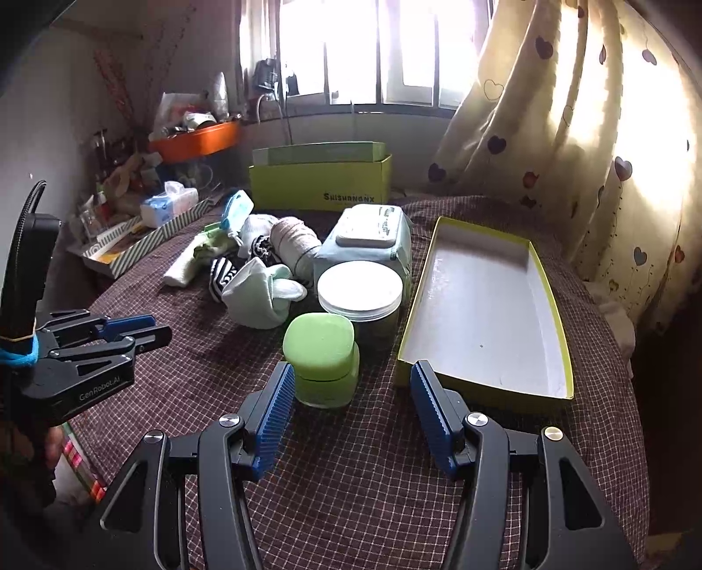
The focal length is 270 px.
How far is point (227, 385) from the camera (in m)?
0.212
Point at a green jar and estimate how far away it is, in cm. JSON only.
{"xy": [320, 349], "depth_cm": 17.2}
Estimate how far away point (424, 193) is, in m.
0.602
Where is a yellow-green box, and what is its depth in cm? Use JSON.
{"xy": [334, 187], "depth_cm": 46.1}
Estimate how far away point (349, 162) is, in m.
0.427
